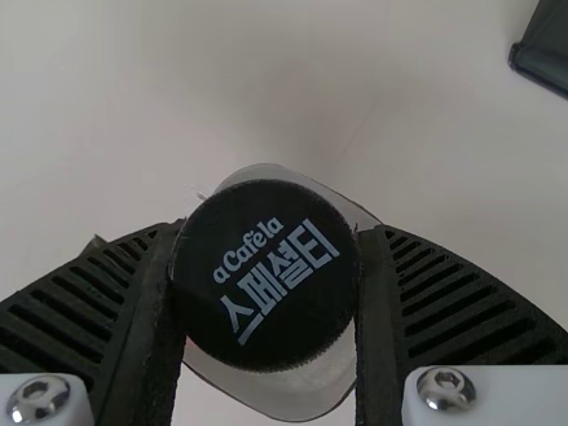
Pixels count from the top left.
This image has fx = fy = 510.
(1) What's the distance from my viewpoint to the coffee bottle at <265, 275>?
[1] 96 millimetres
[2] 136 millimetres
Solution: [1]
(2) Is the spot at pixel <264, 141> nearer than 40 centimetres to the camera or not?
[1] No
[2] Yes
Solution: [2]
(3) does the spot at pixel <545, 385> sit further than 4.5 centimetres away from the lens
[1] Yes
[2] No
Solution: [1]
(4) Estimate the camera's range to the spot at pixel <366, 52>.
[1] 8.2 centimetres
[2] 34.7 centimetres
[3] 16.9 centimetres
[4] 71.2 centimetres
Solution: [2]
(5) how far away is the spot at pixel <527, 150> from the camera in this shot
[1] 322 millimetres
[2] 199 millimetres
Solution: [1]
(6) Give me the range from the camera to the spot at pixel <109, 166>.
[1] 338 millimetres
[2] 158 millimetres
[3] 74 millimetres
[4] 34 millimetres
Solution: [1]
